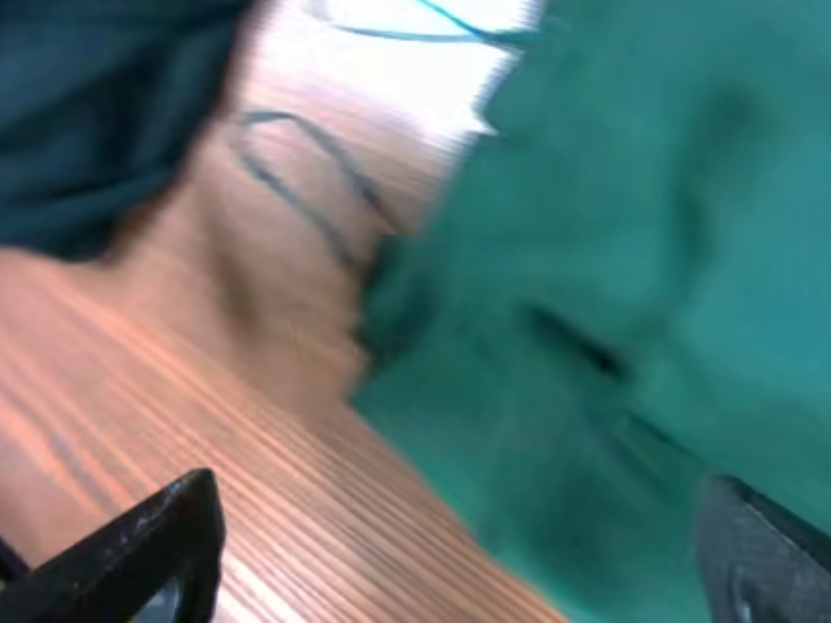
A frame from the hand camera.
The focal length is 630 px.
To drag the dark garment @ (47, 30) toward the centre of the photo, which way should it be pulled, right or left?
right

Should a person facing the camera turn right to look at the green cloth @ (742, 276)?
no

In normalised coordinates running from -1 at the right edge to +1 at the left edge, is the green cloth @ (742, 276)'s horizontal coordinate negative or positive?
negative

